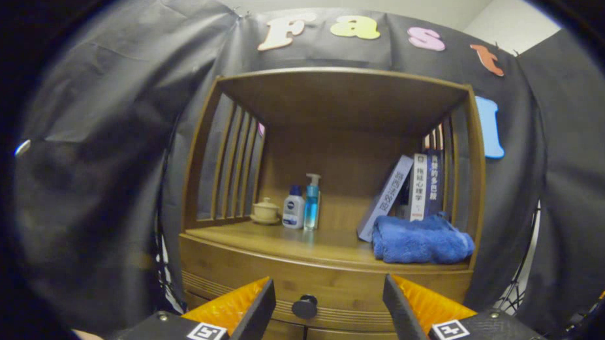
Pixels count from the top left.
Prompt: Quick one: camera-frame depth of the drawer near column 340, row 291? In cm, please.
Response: 26.9 cm

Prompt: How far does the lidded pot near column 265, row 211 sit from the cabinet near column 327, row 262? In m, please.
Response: 0.344 m

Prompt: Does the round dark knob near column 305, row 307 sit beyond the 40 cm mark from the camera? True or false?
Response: false

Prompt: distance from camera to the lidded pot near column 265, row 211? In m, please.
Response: 0.608 m

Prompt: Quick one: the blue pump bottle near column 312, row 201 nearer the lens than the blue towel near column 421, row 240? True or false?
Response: false

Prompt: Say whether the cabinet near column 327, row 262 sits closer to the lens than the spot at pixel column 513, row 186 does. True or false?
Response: true

